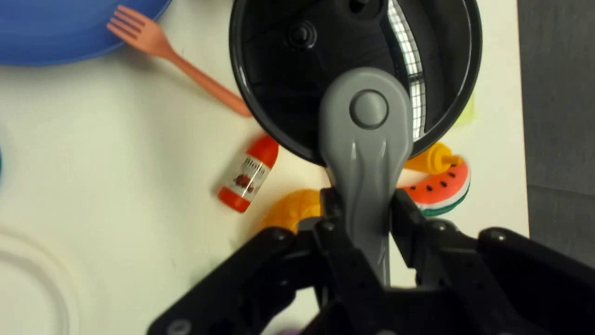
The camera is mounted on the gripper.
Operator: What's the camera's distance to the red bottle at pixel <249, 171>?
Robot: about 33.3 centimeters
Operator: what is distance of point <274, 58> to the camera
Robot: about 16.0 centimeters
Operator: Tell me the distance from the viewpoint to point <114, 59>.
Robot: about 30.0 centimeters
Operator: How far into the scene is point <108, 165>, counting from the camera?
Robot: about 30.6 centimeters
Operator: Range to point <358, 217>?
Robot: about 15.7 centimeters
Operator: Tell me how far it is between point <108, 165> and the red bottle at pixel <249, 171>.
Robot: about 12.6 centimeters
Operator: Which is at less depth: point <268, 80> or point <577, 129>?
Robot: point <268, 80>
